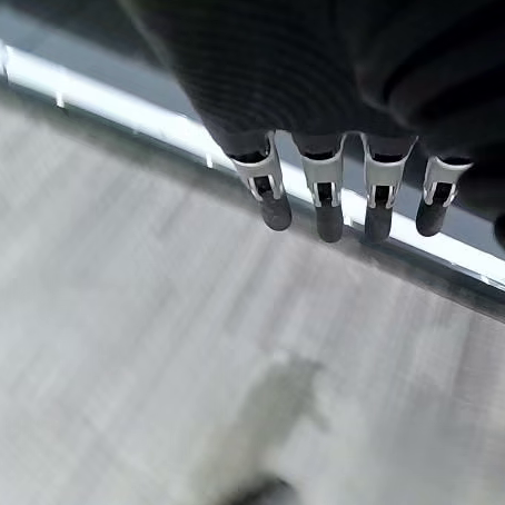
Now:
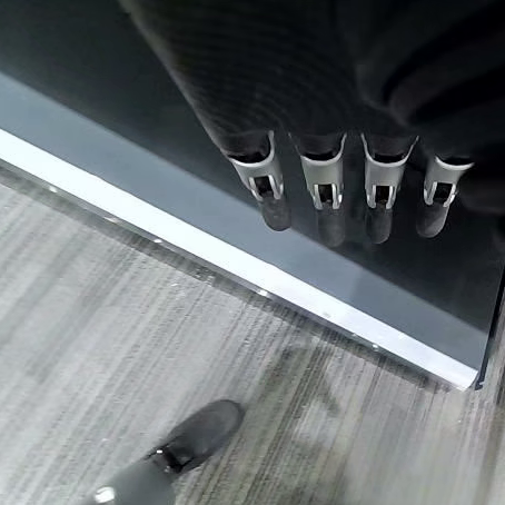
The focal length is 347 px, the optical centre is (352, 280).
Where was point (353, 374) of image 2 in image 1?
[488, 343]
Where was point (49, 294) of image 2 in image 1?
[243, 282]
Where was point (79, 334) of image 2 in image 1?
[271, 314]
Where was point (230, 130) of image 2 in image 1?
on the gripper
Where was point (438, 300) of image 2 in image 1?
out of view
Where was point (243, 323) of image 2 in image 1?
[393, 301]
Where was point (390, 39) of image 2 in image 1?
on the gripper
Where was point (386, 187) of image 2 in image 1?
on the gripper
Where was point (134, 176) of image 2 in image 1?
hidden
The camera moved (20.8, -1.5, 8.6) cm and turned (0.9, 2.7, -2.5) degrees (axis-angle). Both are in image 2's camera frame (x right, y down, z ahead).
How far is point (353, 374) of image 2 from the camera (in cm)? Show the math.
Same point in image 1: (488, 343)
Lens distortion: small
Without the rotation = (488, 343) rotated by (-0.9, -2.7, 2.5) degrees = (467, 353)
Shift in x = 467 - 353 = 114 px
Pixels from centre = 467 - 352 = 115 px
Depth = (focal length * move right - pixels from centre * move ahead) / shift = (347 * 20.8 - 115 * 8.6) / 114 = (7217.6 - 989) / 114 = 6228.6 / 114 = 54.6 cm
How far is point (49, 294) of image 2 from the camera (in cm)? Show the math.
Same point in image 1: (243, 282)
Lens distortion: small
Without the rotation = (243, 282) rotated by (-0.9, -2.7, 2.5) degrees = (225, 282)
Shift in x = 225 - 49 = 176 px
Pixels from centre = 225 - 352 = -127 px
Depth = (focal length * move right - pixels from centre * move ahead) / shift = (347 * 20.8 - (-127) * 8.6) / 176 = (7217.6 - (-1092.2)) / 176 = 8309.8 / 176 = 47.2 cm
